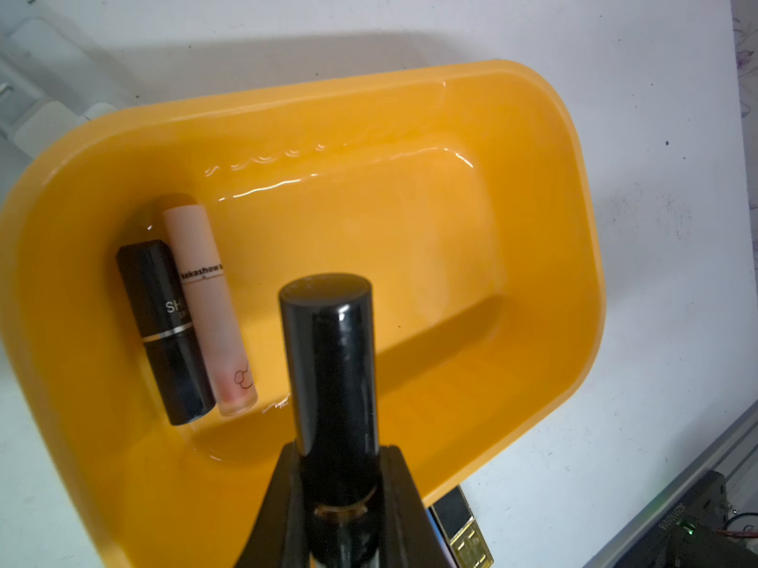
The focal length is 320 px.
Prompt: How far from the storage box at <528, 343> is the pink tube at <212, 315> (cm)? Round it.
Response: Approx. 19 centimeters

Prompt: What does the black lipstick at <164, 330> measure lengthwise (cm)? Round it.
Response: Approx. 8 centimeters

